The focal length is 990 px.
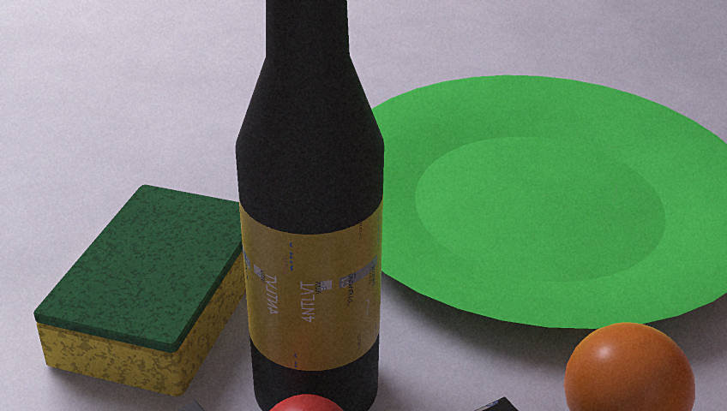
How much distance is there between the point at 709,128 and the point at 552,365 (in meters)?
0.27

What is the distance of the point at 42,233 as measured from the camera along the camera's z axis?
22.66 inches

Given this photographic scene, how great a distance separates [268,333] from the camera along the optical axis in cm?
42.8

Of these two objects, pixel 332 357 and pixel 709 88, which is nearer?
pixel 332 357

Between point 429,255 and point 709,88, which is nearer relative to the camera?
point 429,255

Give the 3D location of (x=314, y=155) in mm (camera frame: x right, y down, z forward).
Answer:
(-19, -19, 372)

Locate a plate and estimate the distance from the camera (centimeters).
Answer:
[552,201], 60.0 centimeters

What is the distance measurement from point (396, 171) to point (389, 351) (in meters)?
0.15

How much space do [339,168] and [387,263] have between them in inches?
6.24

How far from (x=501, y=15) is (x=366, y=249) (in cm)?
46.4

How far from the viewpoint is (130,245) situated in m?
0.51

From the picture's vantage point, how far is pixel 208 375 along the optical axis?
0.48 meters

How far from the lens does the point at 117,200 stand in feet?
1.98

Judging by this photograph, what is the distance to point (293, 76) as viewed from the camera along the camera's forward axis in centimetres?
36.4

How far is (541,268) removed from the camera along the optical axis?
0.55 meters

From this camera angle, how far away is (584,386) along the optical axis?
427mm

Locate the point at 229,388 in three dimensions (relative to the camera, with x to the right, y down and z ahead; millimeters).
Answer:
(-65, 88, 478)

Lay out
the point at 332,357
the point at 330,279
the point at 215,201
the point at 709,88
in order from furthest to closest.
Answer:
the point at 709,88 → the point at 215,201 → the point at 332,357 → the point at 330,279
